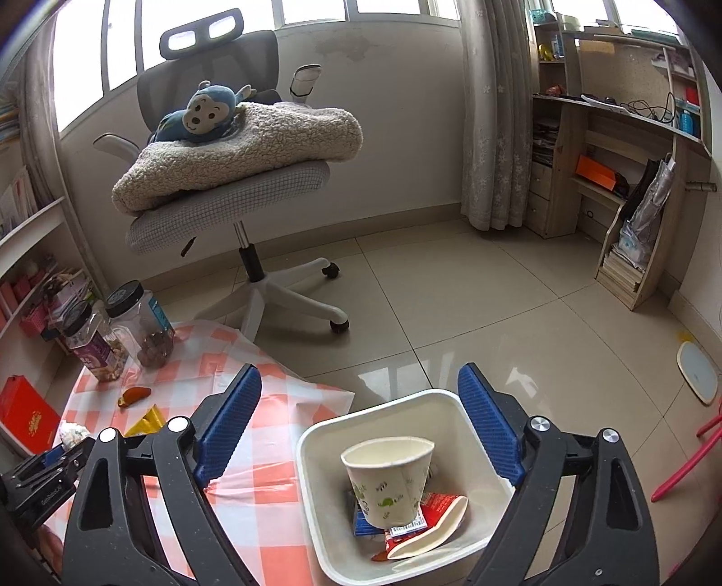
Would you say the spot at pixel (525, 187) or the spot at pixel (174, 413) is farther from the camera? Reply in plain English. The spot at pixel (525, 187) lies farther out.
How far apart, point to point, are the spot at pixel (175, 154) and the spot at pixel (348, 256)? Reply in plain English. Around 87.5 cm, point to point.
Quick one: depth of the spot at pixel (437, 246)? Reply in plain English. It's about 119.3 cm away.
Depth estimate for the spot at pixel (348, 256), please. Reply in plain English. Close to 121.1 cm.
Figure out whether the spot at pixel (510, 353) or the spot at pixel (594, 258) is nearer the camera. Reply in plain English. The spot at pixel (510, 353) sits closer.
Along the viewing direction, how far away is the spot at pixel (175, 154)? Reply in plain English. I'd estimate 39.3 cm.
